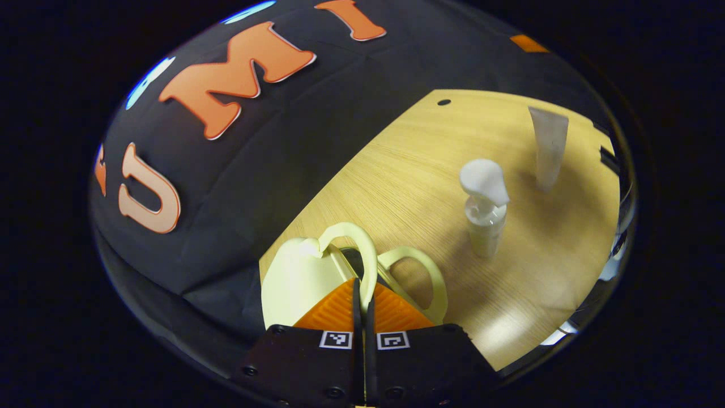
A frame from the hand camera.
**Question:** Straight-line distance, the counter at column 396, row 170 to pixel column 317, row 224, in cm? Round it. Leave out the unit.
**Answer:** 29

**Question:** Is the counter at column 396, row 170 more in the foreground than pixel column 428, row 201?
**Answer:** No.

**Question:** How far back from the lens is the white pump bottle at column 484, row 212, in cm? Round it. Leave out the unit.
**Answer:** 14

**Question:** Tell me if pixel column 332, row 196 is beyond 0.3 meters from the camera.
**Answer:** Yes.

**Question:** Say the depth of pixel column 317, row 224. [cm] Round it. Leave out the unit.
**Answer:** 53

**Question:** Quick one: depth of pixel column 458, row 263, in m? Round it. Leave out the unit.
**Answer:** 0.26

